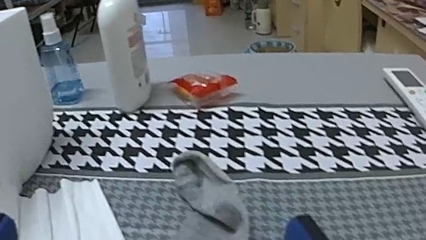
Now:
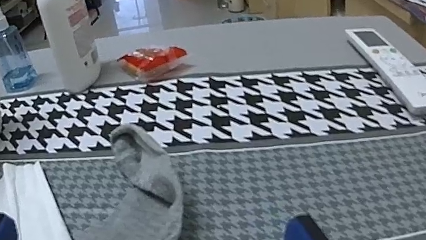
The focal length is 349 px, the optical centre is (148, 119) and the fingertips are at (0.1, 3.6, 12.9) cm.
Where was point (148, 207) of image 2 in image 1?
[209, 231]
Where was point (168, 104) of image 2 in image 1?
[220, 132]
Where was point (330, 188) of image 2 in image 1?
[371, 220]
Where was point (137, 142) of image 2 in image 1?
[201, 169]
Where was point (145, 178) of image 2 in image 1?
[208, 204]
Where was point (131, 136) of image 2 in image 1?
[194, 162]
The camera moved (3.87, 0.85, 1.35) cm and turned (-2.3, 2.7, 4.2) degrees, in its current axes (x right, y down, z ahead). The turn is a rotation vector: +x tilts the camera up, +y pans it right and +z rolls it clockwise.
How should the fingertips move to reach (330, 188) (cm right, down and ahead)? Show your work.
In image 1: (371, 220)
Lens distortion: too large to triangulate
Estimated depth: about 22.1 cm
Right of the camera: about 13.0 cm
Down from the camera: about 4.9 cm
From the fingertips = (right, down, depth) - fingertips = (13.0, 4.9, 22.1) - (0.1, 3.6, 12.9) = (12.9, 1.3, 9.2) cm
Between the fingers? no
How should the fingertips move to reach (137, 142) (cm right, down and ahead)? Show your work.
In image 1: (201, 169)
Lens distortion: small
Corrected for the turn = (201, 169) rotated by (2.3, -2.7, -4.2) degrees = (187, 151)
Shift in x = 187 - 137 = 50 px
Pixels from centre = 187 - 148 = 39 px
Depth = (focal length * move right - pixels from centre * move ahead) / shift = (349 * 3.87 - 39 * 1.35) / 50 = (1350.63 - 52.65) / 50 = 1297.98 / 50 = 26.0 cm
Right of the camera = (x - centre x) * depth / focal length = (137 - 148) * 26.0 / 349 = -0.8 cm
Down from the camera = (y - centre y) * depth / focal length = (142 - 119) * 26.0 / 349 = 1.7 cm
From the fingertips = (right, down, depth) - fingertips = (-0.8, 1.7, 26.0) - (0.1, 3.6, 12.9) = (-0.9, -1.9, 13.1) cm
Between the fingers? no
